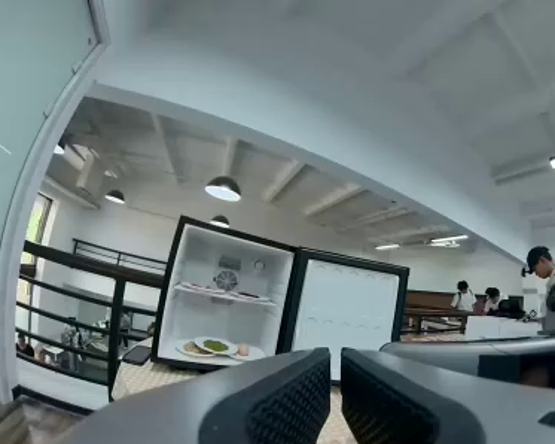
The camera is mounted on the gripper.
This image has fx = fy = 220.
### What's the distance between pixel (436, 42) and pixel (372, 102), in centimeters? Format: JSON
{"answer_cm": 98.0}

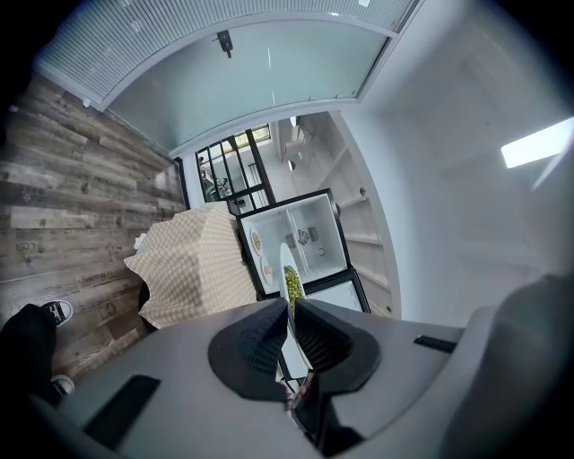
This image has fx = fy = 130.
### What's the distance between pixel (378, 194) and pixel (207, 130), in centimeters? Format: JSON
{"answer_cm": 205.5}

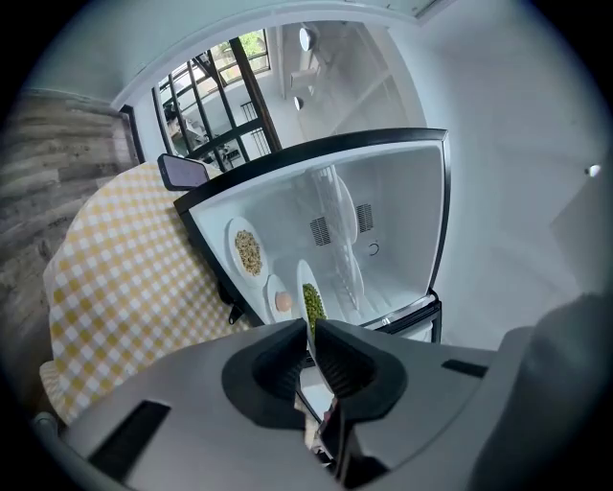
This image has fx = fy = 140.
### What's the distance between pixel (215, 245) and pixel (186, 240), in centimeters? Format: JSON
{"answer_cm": 7.0}

